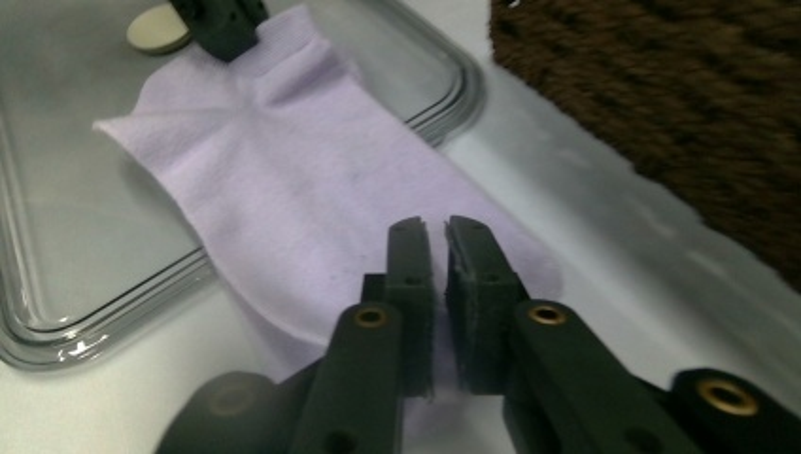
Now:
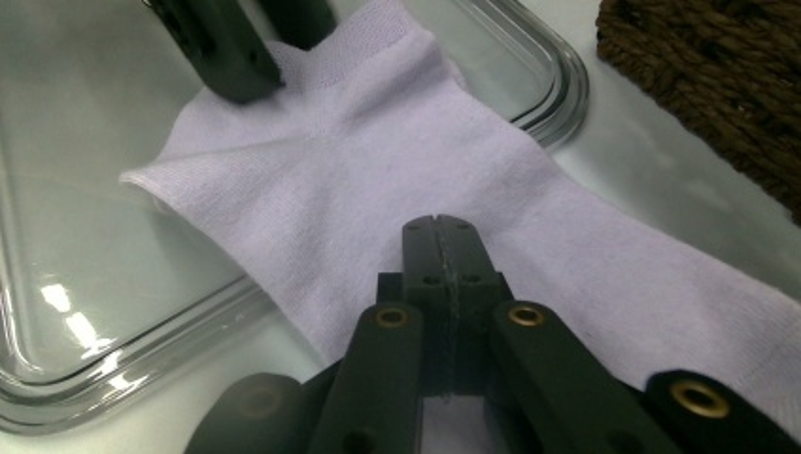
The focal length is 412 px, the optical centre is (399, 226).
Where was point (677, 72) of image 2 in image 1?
[544, 68]
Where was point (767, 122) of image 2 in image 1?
[601, 97]
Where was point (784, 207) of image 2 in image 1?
[628, 161]
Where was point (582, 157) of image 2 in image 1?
[480, 137]
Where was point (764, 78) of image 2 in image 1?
[591, 65]
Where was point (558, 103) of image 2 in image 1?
[459, 95]
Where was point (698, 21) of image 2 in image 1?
[546, 28]
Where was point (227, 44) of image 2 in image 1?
moved
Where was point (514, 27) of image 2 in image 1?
[429, 44]
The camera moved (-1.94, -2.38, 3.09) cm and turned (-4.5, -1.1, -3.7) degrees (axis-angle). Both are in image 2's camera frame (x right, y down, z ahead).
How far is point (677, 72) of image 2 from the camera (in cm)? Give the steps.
Match in image 1: (544, 68)
Lens distortion: small
With the camera's turn undone = (544, 68) rotated by (4.5, 1.1, 3.7) degrees = (569, 39)
Shift in x = 569 - 677 = -108 px
Pixels from centre = 569 - 399 = 170 px
Depth = (focal length × move right - pixels from centre × move ahead) / shift = (412 × (-1.94) - 170 × 3.09) / (-108) = (-799.28 - 525.3) / (-108) = -1324.58 / (-108) = 12.3 cm
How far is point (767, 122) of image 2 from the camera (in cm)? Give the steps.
Match in image 1: (601, 97)
Lens distortion: small
With the camera's turn undone = (601, 97) rotated by (4.5, 1.1, 3.7) degrees = (626, 73)
Shift in x = 626 - 767 = -141 px
Pixels from centre = 626 - 399 = 227 px
Depth = (focal length × move right - pixels from centre × move ahead) / shift = (412 × (-1.94) - 227 × 3.09) / (-141) = (-799.28 - 701.43) / (-141) = -1500.71 / (-141) = 10.6 cm
